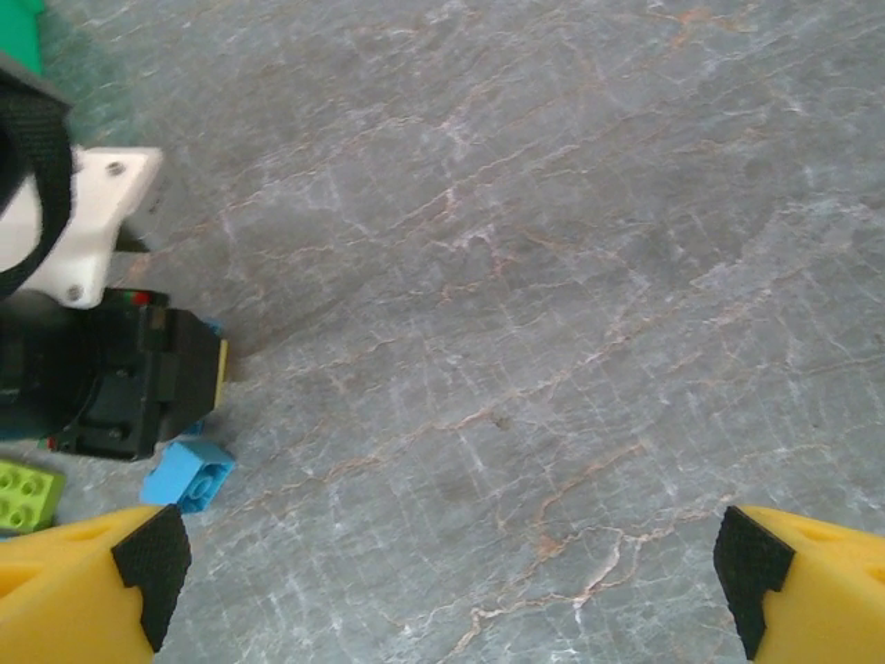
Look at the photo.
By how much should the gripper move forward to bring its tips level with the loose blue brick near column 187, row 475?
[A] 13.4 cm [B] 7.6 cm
A
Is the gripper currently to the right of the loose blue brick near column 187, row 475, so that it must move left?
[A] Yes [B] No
A
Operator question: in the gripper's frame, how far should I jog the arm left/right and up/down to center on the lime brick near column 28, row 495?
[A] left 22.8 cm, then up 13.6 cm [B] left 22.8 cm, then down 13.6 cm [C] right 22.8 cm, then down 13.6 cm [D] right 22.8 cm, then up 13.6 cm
B
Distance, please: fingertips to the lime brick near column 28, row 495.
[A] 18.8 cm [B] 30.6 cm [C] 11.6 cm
B
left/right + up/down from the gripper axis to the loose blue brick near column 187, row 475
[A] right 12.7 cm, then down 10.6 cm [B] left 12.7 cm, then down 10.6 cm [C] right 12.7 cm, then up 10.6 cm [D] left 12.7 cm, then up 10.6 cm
B
